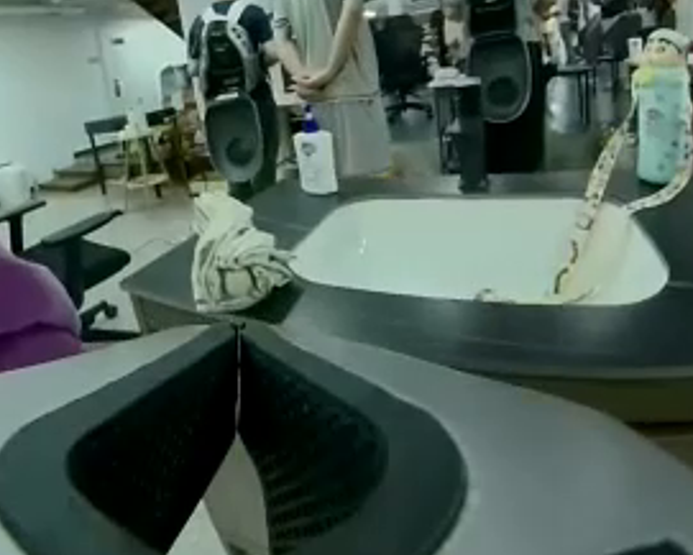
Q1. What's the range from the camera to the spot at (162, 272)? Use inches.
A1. About 19.2 in.

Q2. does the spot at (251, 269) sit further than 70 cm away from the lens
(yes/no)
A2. No.

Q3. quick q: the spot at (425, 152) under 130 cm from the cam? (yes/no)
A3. No.

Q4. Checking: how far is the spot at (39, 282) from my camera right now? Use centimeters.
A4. About 16.2 cm.

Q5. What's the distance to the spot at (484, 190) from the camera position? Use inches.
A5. About 25.2 in.

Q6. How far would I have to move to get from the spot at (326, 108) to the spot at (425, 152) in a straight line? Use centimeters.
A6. About 165.9 cm.

